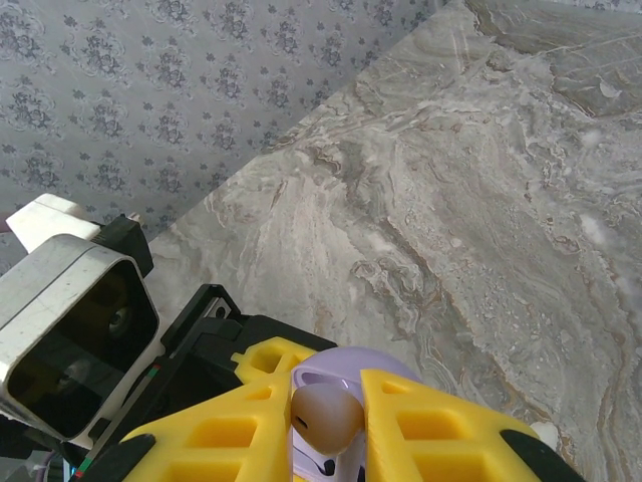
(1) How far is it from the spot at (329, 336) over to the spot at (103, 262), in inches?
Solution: 12.5 inches.
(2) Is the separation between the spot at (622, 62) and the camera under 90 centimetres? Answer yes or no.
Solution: Yes.
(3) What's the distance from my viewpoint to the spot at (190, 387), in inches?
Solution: 5.9 inches.
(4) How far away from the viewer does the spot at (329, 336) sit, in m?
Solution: 0.390 metres.
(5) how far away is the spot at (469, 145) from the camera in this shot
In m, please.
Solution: 0.451 metres.
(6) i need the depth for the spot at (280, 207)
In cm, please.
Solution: 53.3 centimetres.
